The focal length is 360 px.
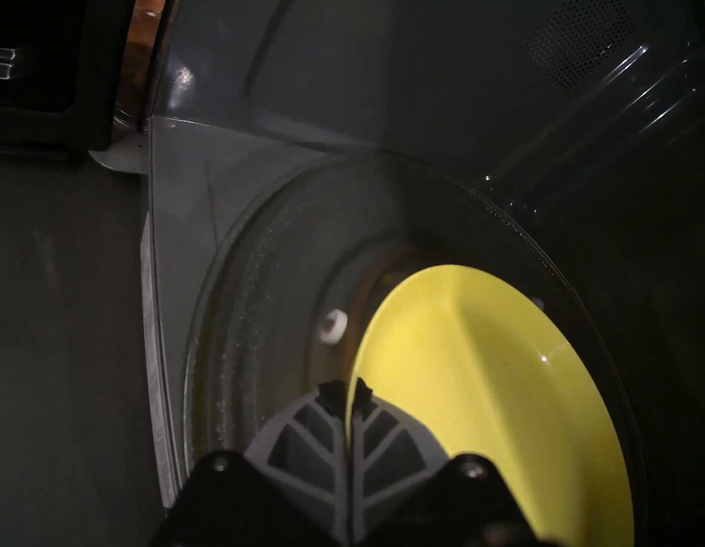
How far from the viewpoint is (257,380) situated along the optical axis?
123mm

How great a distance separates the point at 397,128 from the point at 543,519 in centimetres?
24.3

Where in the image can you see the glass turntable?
(286, 263)

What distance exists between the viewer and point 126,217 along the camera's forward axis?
18.2 centimetres

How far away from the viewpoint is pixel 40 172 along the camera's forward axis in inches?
6.53

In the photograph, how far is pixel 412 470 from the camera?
0.260ft

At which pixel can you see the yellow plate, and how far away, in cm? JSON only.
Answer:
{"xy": [491, 395], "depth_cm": 18.8}

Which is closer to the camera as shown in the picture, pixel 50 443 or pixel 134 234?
pixel 50 443

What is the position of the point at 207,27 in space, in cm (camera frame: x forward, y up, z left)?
(14.4, 10.7, 6.2)

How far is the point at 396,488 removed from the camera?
70mm

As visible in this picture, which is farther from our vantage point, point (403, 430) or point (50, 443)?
point (50, 443)

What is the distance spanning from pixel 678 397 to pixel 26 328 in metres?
0.426

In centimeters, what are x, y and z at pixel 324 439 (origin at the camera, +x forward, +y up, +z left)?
(9.5, -4.5, 0.7)

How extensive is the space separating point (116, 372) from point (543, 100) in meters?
0.313

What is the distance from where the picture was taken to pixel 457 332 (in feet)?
0.631

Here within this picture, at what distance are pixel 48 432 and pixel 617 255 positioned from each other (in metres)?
0.398

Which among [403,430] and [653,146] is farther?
[653,146]

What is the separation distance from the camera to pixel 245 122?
192mm

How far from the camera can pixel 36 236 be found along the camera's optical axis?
15.1 centimetres
